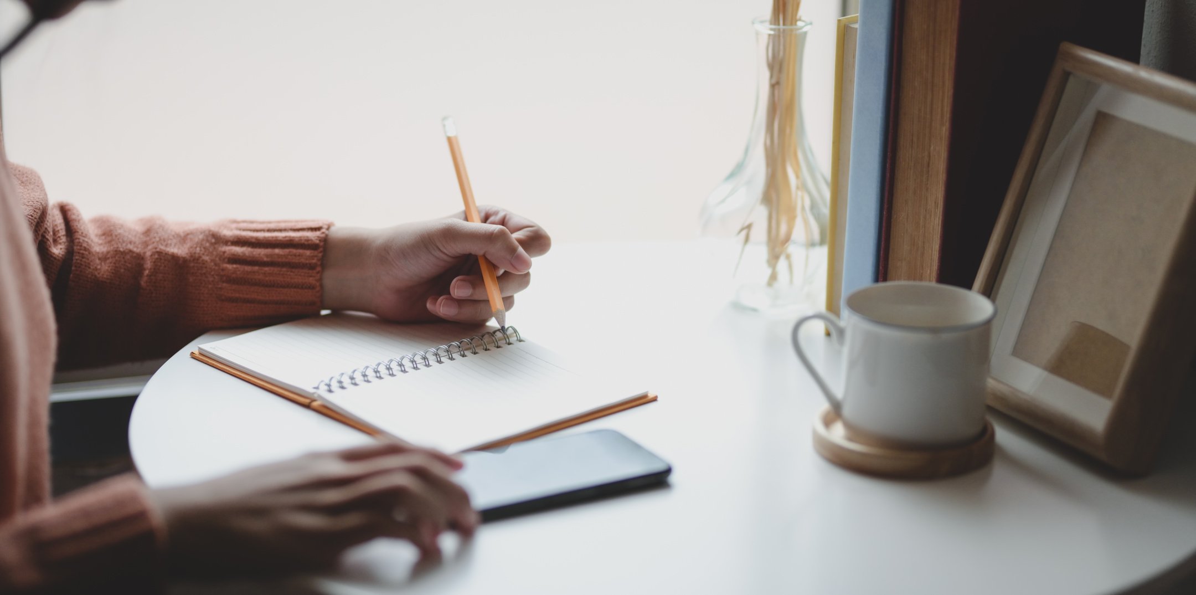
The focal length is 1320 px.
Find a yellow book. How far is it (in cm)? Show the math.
Pixel: (841, 156)
Opposite edges: (831, 311), (848, 17)
Apparent size = √((848 − 831)² + (311 − 17)²) = 294 px
Physical size ≈ 20.0 cm
Depth = focal length × physical size ÷ apparent size = 1320 × 20.0 ÷ 294 = 89.8 cm
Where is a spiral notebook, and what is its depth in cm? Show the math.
Pixel: (421, 377)
Opposite edges: (195, 352), (654, 399)
Apparent size = √((654 − 195)² + (399 − 352)²) = 461 px
Physical size ≈ 28.5 cm
Depth = focal length × physical size ÷ apparent size = 1320 × 28.5 ÷ 461 = 81.6 cm
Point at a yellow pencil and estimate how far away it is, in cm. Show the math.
Pixel: (474, 219)
Opposite edges: (445, 116), (503, 324)
Apparent size = √((503 − 445)² + (324 − 116)²) = 216 px
Physical size ≈ 14.7 cm
Depth = focal length × physical size ÷ apparent size = 1320 × 14.7 ÷ 216 = 89.8 cm
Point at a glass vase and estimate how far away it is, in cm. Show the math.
Pixel: (774, 189)
Opposite edges: (774, 311), (776, 26)
Apparent size = √((776 − 774)² + (311 − 26)²) = 285 px
Physical size ≈ 20.2 cm
Depth = focal length × physical size ÷ apparent size = 1320 × 20.2 ÷ 285 = 93.6 cm
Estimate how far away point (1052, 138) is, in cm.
78.7
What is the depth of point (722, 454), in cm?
74.3
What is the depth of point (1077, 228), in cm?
75.7
